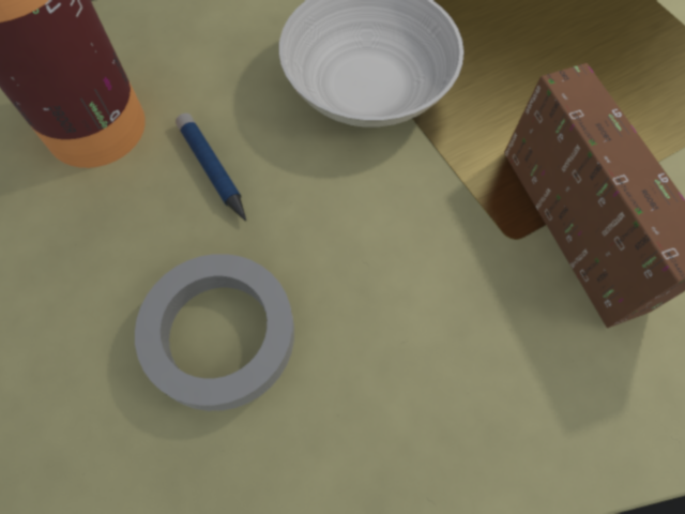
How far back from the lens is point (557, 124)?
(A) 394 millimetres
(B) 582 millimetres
(A) 394 millimetres
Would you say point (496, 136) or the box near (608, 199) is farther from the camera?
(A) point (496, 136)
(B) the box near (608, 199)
(A) point (496, 136)
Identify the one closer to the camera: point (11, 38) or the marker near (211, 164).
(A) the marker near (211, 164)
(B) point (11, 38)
(B) point (11, 38)
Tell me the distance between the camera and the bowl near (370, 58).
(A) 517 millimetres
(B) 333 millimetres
(A) 517 millimetres
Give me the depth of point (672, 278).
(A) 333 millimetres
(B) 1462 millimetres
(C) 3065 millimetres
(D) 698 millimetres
(A) 333 millimetres
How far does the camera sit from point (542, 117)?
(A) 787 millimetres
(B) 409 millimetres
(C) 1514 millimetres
(B) 409 millimetres
